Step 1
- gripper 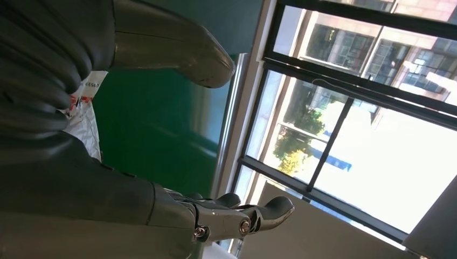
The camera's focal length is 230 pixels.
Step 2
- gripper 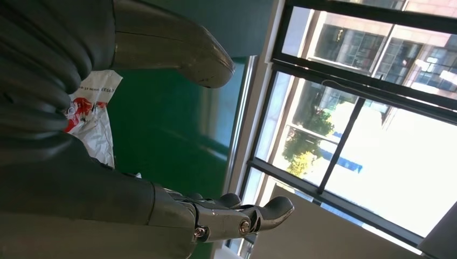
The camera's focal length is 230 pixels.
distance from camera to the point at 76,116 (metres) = 0.33
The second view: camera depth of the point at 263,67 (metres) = 2.03
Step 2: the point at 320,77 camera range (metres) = 2.08
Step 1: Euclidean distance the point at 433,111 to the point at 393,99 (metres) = 0.28
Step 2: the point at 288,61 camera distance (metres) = 2.18
